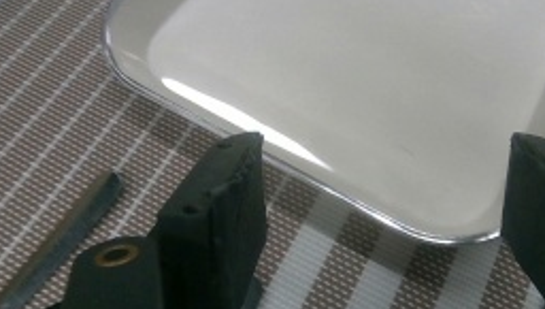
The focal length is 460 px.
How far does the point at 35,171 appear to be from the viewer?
0.538 feet

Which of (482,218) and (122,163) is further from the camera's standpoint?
(122,163)

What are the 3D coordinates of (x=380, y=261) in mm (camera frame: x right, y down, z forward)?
(32, 32, 136)

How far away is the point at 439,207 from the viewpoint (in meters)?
0.139

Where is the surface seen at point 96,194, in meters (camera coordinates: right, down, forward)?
(-0.053, 0.012, 0.153)

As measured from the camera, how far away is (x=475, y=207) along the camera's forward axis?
13.7 cm

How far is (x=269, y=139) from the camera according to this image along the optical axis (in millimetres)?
157

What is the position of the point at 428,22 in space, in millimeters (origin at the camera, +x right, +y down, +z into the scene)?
(60, -50, 168)

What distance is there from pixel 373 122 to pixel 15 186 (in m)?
0.118

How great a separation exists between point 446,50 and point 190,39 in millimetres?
95

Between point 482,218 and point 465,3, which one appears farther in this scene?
point 465,3

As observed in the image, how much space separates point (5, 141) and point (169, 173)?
0.193 feet

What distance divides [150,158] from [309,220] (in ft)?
0.188

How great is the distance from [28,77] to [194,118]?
0.247 feet

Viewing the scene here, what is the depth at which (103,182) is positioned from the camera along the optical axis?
15.4 cm

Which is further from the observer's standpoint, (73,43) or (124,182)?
(73,43)

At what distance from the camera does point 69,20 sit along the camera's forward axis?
0.190 m

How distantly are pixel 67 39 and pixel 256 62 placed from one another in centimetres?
7.4

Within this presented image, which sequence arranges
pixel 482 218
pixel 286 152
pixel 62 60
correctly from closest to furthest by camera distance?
pixel 482 218 → pixel 286 152 → pixel 62 60

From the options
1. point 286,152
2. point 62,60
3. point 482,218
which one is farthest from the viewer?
point 62,60

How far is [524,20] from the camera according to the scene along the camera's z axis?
0.162m

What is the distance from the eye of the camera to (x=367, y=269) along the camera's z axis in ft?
0.444

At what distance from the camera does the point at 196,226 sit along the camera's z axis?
70 millimetres
